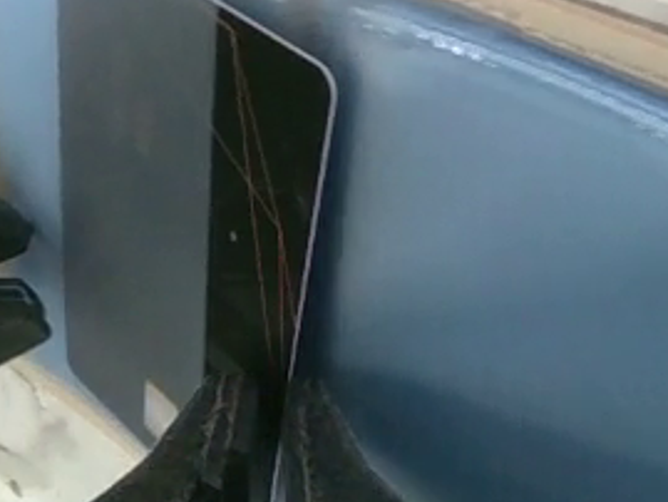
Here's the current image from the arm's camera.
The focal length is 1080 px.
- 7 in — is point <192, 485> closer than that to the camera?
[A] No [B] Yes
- B
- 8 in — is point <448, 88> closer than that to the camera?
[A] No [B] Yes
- B
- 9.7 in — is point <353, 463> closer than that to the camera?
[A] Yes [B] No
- A
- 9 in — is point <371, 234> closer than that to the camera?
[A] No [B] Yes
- B
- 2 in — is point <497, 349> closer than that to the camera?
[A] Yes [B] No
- B
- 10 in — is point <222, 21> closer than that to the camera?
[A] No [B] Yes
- B
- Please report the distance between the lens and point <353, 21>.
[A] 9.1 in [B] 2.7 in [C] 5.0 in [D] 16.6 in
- C
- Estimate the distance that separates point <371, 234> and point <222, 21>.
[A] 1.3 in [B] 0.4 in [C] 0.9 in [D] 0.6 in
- A
